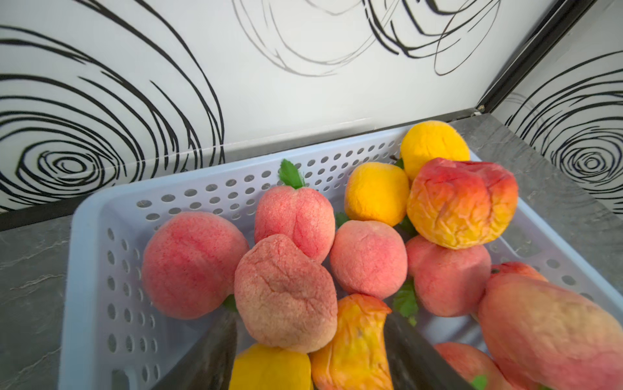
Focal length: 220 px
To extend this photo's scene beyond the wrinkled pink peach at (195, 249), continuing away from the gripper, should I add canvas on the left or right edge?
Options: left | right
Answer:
left
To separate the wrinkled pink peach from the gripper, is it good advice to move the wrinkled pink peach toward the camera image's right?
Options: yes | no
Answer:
no
